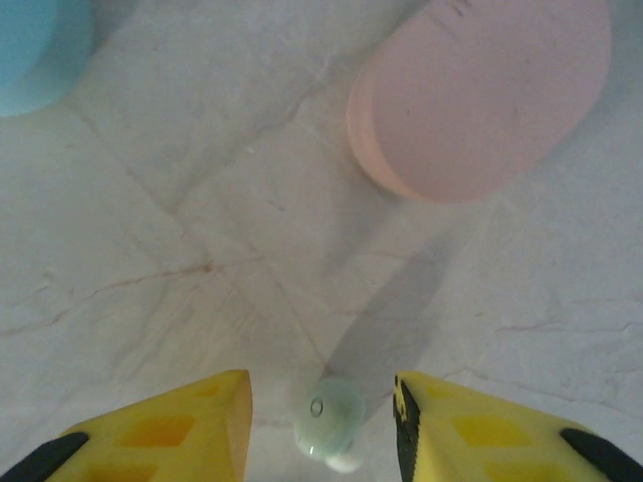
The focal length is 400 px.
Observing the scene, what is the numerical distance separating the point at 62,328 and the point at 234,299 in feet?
0.134

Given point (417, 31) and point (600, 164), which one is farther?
point (600, 164)

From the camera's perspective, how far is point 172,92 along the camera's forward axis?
9.0 cm

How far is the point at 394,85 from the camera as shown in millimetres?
76

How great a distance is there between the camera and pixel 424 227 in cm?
10.9

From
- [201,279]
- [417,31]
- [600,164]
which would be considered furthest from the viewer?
[600,164]

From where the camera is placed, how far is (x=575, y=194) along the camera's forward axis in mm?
119

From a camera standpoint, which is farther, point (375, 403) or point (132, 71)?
point (375, 403)

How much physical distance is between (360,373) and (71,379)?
0.244ft

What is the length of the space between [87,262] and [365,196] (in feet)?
0.228

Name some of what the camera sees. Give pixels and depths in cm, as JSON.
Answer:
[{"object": "table", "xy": [202, 200], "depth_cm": 9.5}]

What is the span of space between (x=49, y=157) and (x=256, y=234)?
0.049 m

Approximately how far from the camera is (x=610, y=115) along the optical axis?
4.59 inches

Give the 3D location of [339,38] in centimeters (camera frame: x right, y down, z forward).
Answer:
(0.5, -5.0, 9.6)

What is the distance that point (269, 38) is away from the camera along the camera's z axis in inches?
3.63

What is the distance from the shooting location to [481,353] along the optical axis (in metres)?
0.121

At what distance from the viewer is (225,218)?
97mm

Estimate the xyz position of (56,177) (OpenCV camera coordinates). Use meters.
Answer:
(-0.058, -0.015, 0.088)
